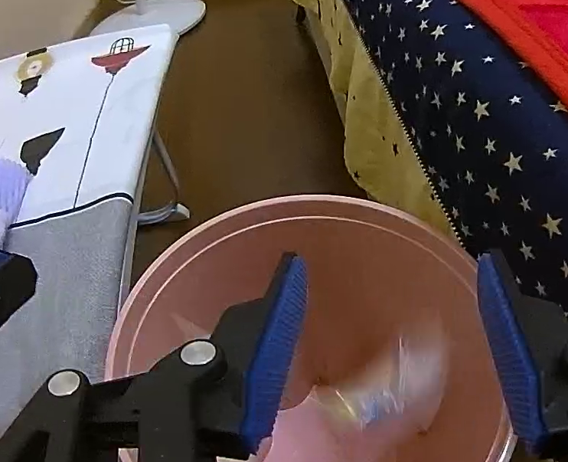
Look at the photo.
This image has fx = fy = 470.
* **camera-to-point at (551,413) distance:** 6.2 cm
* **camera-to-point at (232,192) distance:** 87.8 cm
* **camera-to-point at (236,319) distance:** 9.7 cm
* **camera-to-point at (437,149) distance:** 30.4 cm
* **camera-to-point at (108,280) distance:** 30.7 cm
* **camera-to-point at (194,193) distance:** 88.5 cm
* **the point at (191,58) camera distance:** 122.4 cm
